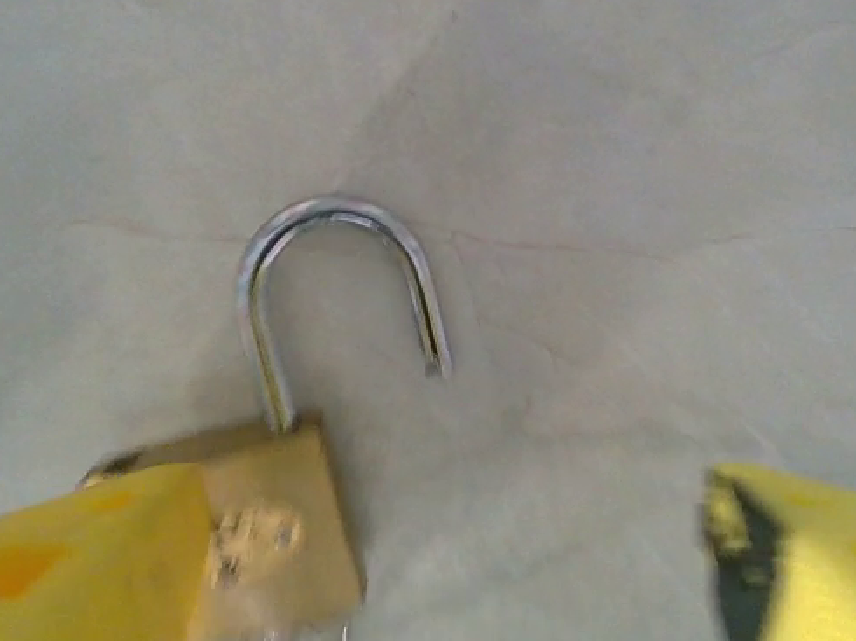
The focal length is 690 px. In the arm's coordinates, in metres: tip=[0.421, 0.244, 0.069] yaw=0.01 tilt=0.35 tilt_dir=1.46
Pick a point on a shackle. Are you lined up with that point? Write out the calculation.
Shackle: at (306, 213)
Spot straight below the gripper: (443, 380)
Gap right in the picture: about -0.028 m
Gap up in the picture: about 0.035 m
Picture right, in the arm's axes = (cos(yaw), sin(yaw)) = (cos(0.01), sin(0.01)) = (1.000, 0.010)
Picture up, in the arm's axes = (-sin(yaw), cos(yaw)) = (-0.010, 1.000)
Move = gap right * picture right + gap up * picture up = -0.028 * (1.000, 0.010) + 0.035 * (-0.010, 1.000) = (-0.028, 0.035) m
Target = tip + move = (0.421, 0.244) + (-0.028, 0.035) = (0.393, 0.279) m
Distance to move = sqrt((-0.028)^2 + 0.035^2) = 0.045 m
Lined up (within 0.02 m)? 0.045 >= 0.02, so no
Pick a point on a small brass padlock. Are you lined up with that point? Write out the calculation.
Small brass padlock: at (283, 558)
Spot straight below the gripper: (443, 380)
Gap right in the picture: about -0.032 m
Gap up in the picture: about -0.032 m
Picture right, in the arm's axes = (cos(yaw), sin(yaw)) = (cos(0.01), sin(0.01)) = (1.000, 0.010)
Picture up, in the arm's axes = (-sin(yaw), cos(yaw)) = (-0.010, 1.000)
Move = gap right * picture right + gap up * picture up = -0.032 * (1.000, 0.010) + (-0.032) * (-0.010, 1.000) = (-0.032, -0.032) m
Target = tip + move = (0.421, 0.244) + (-0.032, -0.032) = (0.389, 0.212) m
Distance to move = sqrt((-0.032)^2 + (-0.032)^2) = 0.045 m
Lined up (within 0.02 m)? 0.045 >= 0.02, so no
